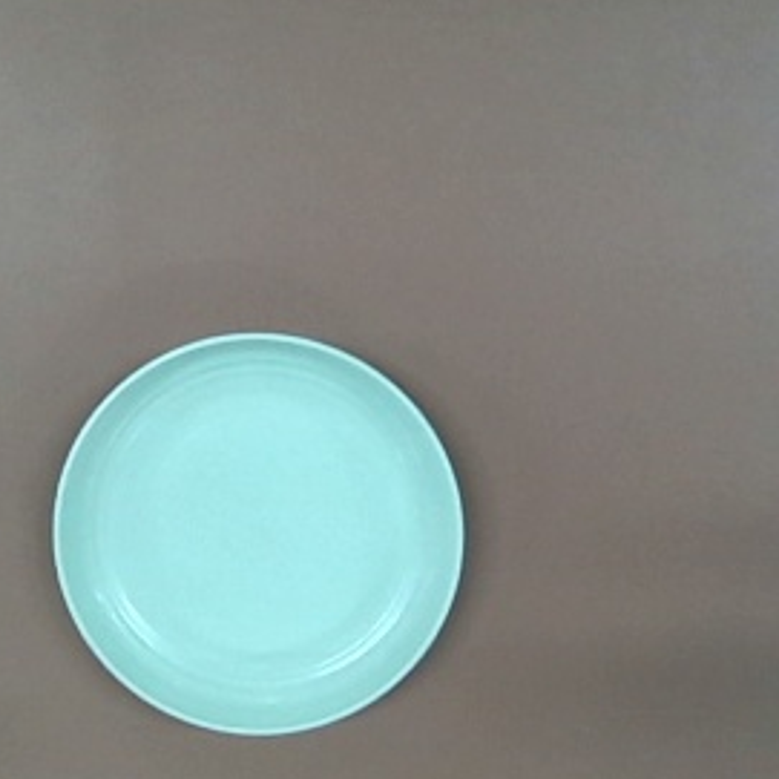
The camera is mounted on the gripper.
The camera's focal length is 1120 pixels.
breadth of the blue plate: 197 millimeters
